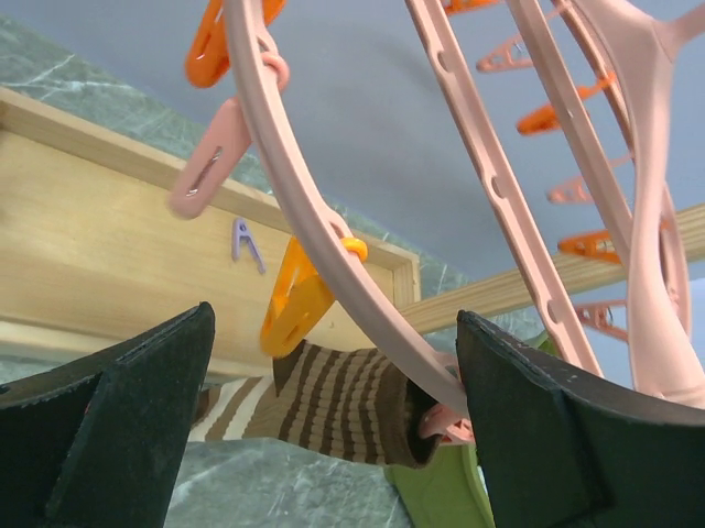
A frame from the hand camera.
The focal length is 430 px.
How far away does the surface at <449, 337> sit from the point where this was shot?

about 76 centimeters

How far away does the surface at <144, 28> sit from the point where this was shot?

about 50 centimeters

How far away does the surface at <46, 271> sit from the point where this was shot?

about 42 centimeters

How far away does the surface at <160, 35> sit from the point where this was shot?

about 50 centimeters

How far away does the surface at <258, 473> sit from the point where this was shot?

about 48 centimeters

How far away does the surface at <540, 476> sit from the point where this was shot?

about 9 centimeters

